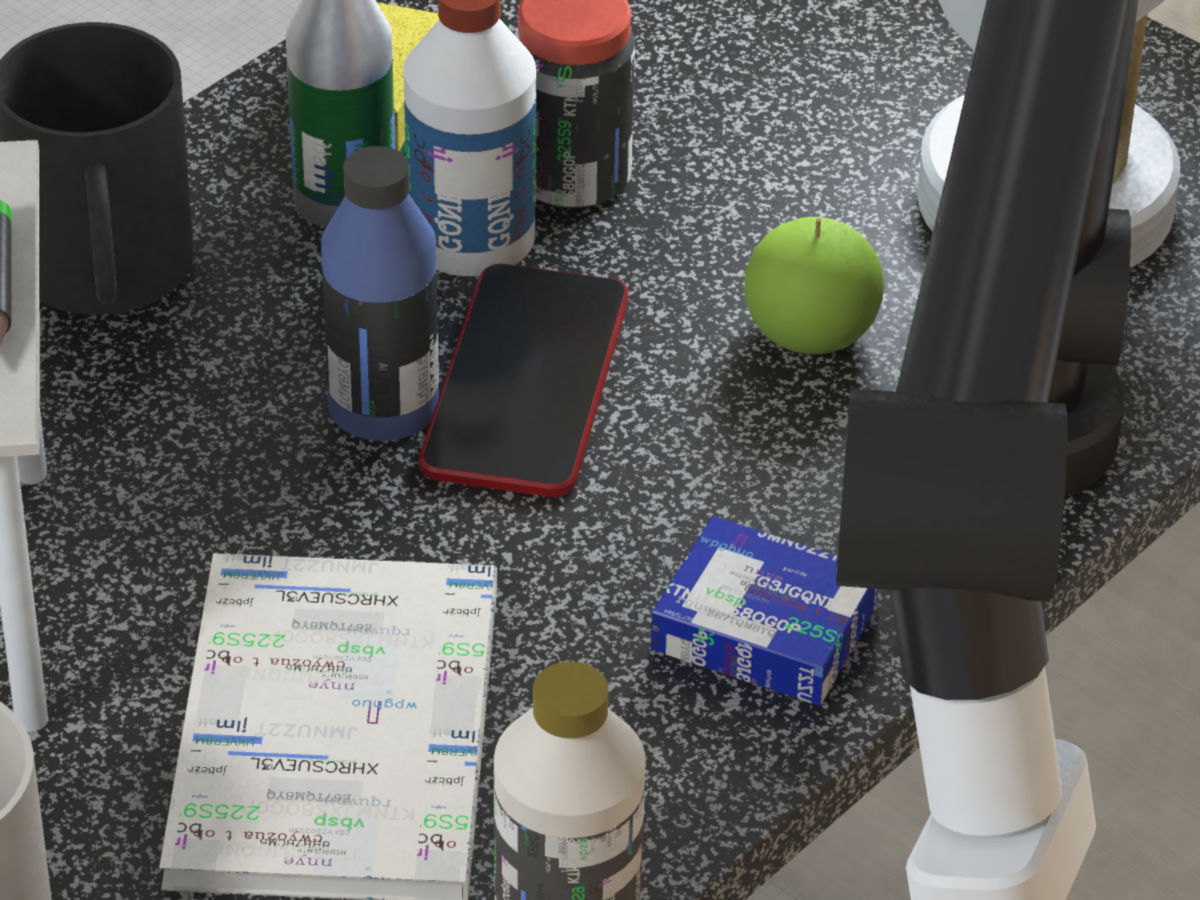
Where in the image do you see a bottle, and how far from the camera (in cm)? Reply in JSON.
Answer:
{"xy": [472, 137], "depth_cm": 186.3}

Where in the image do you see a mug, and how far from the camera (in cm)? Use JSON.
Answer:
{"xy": [104, 177], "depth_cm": 182.5}

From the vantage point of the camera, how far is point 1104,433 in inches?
70.74

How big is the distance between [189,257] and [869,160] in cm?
35.7

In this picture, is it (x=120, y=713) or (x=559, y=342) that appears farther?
(x=559, y=342)

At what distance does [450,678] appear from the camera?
1698mm

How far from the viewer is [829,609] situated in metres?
1.719

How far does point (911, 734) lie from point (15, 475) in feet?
1.368

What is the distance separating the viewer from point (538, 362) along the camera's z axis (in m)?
1.863

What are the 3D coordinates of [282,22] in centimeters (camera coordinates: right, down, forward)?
(-29.1, -39.2, 353.0)

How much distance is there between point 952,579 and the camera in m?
1.369

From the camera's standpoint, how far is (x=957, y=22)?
1865 mm

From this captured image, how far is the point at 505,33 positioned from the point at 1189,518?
624mm

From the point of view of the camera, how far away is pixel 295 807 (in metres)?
1.641

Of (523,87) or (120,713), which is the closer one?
(120,713)

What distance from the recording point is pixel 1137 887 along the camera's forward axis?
2.497m

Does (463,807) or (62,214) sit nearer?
(463,807)

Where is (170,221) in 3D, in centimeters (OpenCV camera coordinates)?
(-21.0, -11.2, 188.3)

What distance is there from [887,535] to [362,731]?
388 mm
